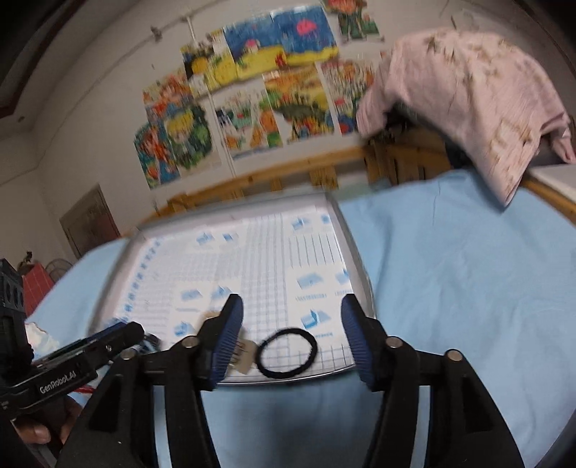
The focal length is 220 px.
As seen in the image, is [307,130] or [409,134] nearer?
[409,134]

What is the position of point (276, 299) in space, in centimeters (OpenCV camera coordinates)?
(-1.4, 5.9, 22.7)

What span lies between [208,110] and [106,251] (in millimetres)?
864

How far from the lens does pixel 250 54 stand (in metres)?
0.760

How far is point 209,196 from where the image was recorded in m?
1.072

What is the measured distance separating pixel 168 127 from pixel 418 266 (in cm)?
125.3

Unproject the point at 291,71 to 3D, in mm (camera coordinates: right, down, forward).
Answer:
(7, -796, 805)

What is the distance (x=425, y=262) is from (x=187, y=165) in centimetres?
117.0

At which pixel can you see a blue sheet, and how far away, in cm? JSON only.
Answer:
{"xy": [450, 270], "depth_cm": 17.6}

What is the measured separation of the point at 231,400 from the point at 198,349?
0.412 feet

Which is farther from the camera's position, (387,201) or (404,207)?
(387,201)

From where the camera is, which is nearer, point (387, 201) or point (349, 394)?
point (349, 394)

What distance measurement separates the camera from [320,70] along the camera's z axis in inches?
31.24

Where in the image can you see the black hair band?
[287,353]

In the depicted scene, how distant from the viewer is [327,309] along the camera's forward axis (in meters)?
0.210

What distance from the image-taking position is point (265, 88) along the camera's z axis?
2.793 feet

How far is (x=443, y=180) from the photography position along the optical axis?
0.308m

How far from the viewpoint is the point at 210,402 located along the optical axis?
151mm

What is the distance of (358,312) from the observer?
99mm
